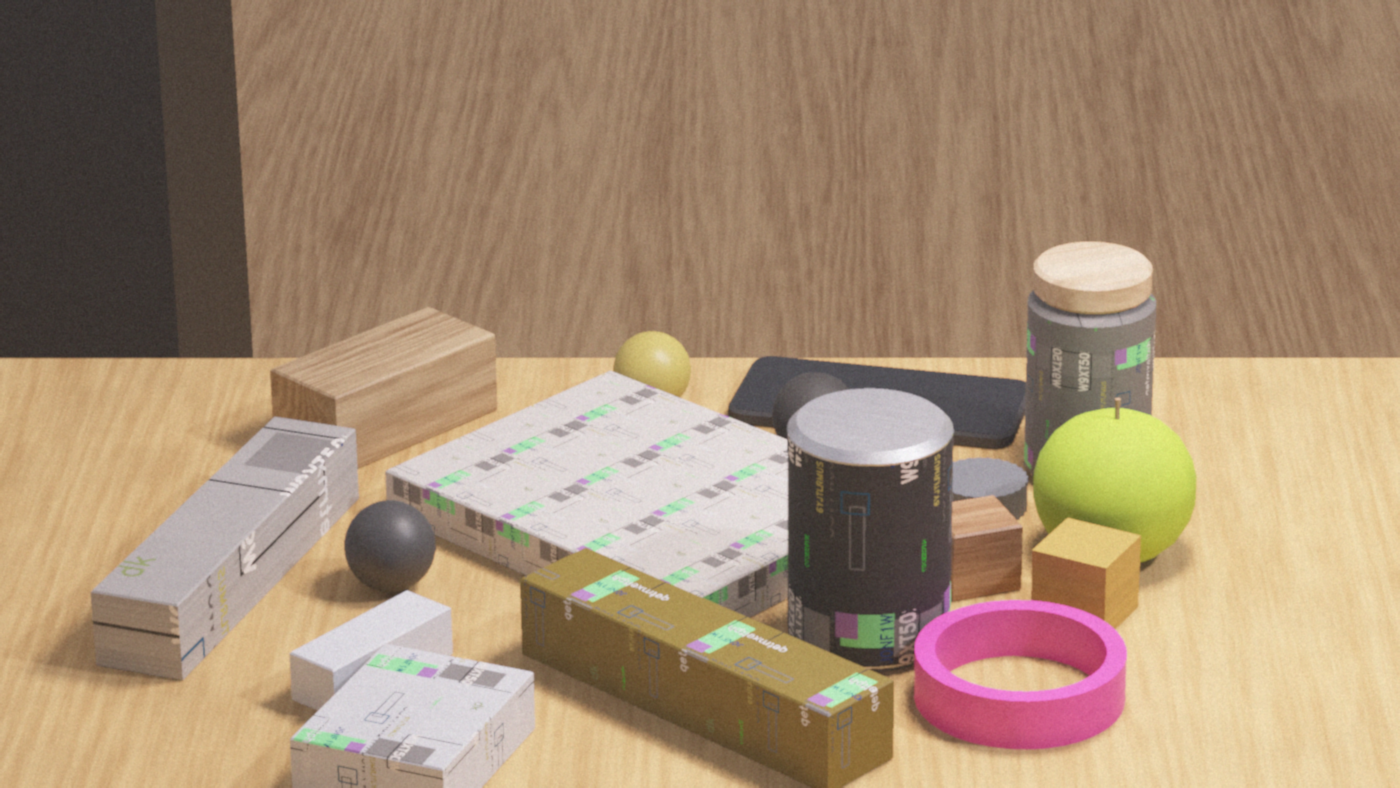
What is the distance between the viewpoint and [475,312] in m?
3.979

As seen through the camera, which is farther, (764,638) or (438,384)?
(438,384)

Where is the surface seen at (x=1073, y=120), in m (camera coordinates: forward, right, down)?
(4.411, 0.390, -0.286)

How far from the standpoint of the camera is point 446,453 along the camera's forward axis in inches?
80.79

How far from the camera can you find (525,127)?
4.410m

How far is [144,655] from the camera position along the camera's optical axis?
6.231ft

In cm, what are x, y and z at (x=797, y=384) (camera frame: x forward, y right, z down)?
(208.2, 4.8, -0.5)

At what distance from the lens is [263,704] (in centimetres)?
187.8

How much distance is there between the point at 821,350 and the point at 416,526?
6.412 ft

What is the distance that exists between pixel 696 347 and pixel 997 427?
1799 millimetres

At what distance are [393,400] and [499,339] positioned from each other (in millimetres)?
1828

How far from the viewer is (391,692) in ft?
5.992

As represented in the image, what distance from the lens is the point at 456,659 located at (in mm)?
1853

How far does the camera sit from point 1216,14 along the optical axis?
4699 millimetres

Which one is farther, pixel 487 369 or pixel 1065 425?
pixel 487 369

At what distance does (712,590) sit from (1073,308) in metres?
0.235

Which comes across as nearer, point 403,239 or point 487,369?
point 487,369
